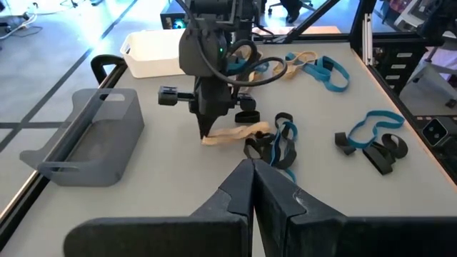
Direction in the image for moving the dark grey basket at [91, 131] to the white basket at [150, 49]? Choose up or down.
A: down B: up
B
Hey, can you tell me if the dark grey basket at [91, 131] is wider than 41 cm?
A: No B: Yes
A
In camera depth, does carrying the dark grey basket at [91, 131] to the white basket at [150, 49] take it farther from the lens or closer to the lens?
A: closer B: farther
B
